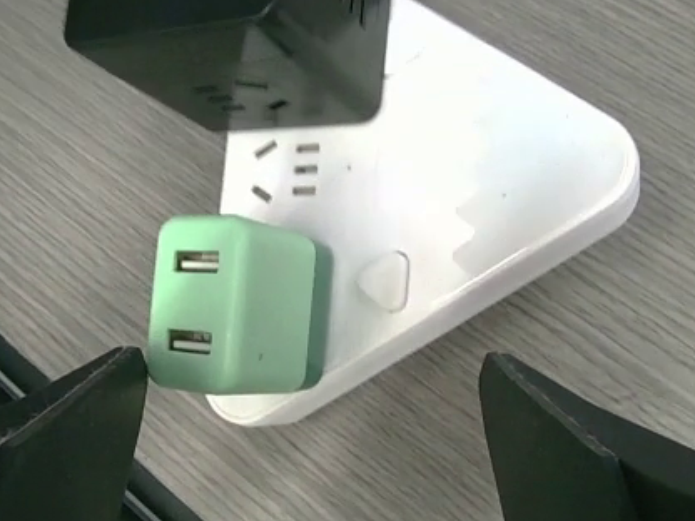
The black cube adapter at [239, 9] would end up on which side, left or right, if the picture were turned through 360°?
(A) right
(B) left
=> (B) left
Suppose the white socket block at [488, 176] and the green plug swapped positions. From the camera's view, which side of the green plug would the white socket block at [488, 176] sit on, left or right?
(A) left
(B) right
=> (A) left
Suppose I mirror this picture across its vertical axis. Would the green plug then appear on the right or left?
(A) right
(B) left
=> (A) right
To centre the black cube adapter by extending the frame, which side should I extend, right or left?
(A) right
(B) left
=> (B) left
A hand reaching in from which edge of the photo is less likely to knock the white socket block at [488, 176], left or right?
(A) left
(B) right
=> (A) left
